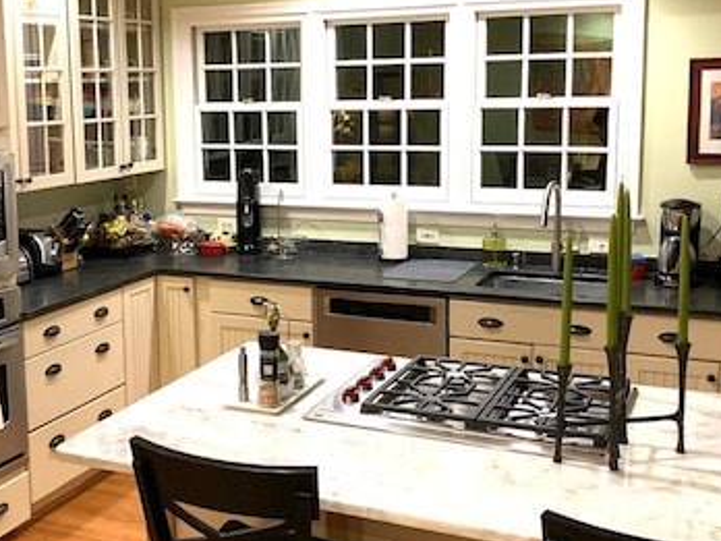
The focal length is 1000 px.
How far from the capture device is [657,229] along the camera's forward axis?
4.45 metres

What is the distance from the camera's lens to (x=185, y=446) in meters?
2.30

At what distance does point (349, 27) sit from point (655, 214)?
5.50 feet

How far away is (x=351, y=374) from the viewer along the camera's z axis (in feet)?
9.32

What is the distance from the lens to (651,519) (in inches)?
76.7

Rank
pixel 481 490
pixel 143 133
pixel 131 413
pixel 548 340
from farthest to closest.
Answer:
pixel 143 133
pixel 548 340
pixel 131 413
pixel 481 490

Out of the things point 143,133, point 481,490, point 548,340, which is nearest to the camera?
point 481,490

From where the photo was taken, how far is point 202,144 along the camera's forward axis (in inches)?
206

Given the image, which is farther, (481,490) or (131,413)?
(131,413)

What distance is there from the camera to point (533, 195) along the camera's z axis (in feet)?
15.3

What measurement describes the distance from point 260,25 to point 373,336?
174 centimetres

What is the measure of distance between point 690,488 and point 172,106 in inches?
148

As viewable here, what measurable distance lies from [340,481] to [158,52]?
11.7 feet

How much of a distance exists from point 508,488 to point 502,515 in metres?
0.13

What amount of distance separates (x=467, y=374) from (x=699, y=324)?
4.67 feet

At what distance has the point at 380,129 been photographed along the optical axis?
4.89 meters

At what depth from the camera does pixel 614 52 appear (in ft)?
14.4

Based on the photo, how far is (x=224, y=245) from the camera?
5.05 meters

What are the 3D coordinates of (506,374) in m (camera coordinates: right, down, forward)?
(0.39, 0.28, 2.77)

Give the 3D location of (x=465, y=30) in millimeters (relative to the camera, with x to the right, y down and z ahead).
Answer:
(475, -1099, 4576)

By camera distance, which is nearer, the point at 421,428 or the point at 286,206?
the point at 421,428

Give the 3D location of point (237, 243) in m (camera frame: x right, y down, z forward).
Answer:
(-0.63, -0.14, 5.04)

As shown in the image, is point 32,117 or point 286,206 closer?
point 32,117
